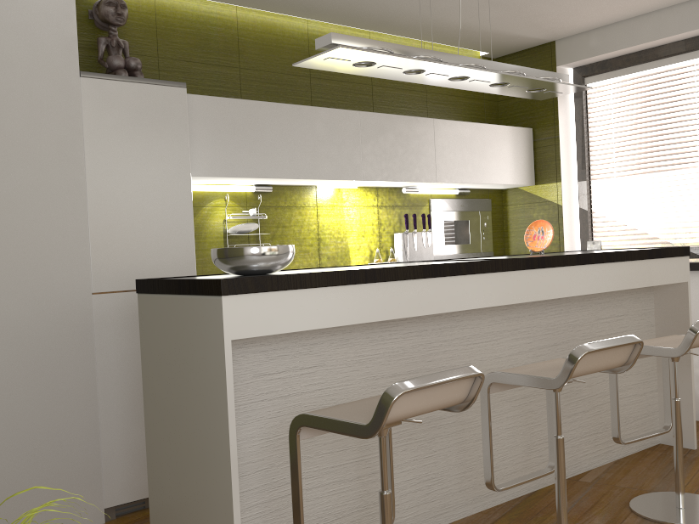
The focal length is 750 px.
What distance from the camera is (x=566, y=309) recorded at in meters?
3.82

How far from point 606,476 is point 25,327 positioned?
9.44ft

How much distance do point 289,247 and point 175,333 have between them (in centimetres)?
51

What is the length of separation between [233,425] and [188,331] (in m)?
0.37

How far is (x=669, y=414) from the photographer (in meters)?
3.52

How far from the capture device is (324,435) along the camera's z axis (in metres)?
2.85

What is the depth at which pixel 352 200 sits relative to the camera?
5.03m

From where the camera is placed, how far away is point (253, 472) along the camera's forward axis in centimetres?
265

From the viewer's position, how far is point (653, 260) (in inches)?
156

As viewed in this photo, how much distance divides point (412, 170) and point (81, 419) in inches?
102

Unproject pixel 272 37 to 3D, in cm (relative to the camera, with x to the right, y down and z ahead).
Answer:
(-48, -139, 466)

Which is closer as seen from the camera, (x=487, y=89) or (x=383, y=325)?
(x=383, y=325)

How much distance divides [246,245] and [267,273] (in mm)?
1758

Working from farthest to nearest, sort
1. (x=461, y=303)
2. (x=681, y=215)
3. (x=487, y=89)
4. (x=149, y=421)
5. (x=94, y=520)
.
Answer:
1. (x=681, y=215)
2. (x=487, y=89)
3. (x=94, y=520)
4. (x=461, y=303)
5. (x=149, y=421)

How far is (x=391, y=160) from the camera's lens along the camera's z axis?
15.8ft

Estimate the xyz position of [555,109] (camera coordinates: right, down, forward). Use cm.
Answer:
(152, -113, 557)

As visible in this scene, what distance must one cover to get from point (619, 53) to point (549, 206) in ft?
3.85

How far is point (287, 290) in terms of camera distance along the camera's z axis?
2511mm

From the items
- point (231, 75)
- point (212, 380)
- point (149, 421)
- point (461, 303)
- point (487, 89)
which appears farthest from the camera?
point (231, 75)

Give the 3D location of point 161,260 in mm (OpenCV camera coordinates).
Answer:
(-917, -8, 3676)

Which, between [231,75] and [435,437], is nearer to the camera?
[435,437]

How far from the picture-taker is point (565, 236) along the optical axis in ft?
18.3

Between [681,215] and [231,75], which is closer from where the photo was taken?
[231,75]
